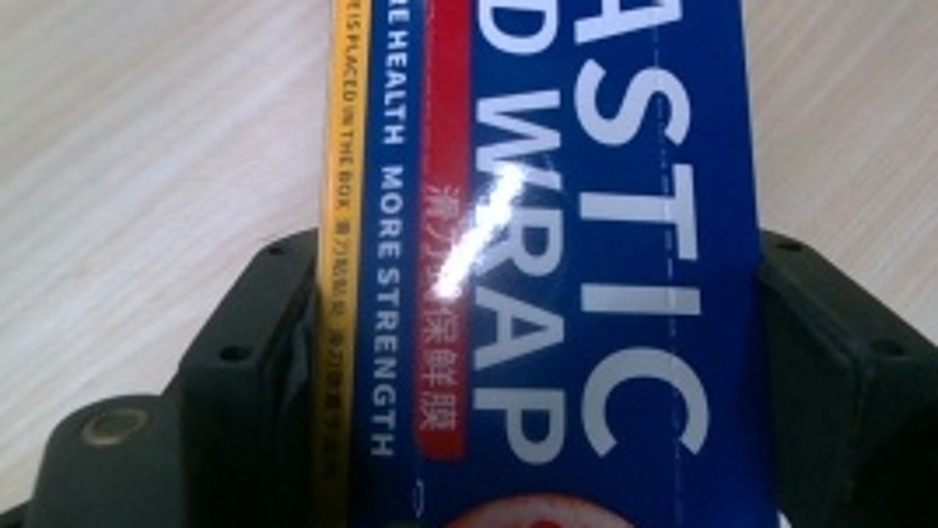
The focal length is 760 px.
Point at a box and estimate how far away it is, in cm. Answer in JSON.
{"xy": [544, 519], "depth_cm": 8.1}
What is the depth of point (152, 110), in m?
0.19
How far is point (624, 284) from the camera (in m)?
0.09
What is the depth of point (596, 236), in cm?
9.1
